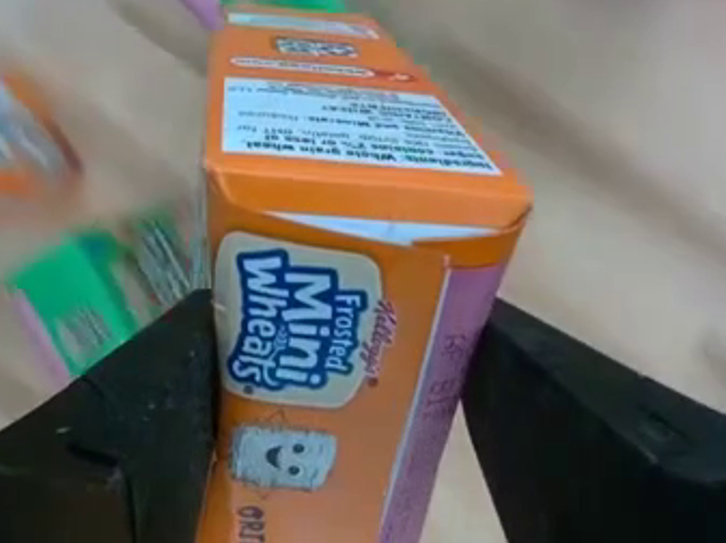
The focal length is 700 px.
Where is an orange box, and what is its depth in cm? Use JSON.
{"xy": [367, 207], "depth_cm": 8.4}
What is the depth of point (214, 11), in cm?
24.4
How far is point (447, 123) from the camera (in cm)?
10.8
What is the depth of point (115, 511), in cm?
5.7
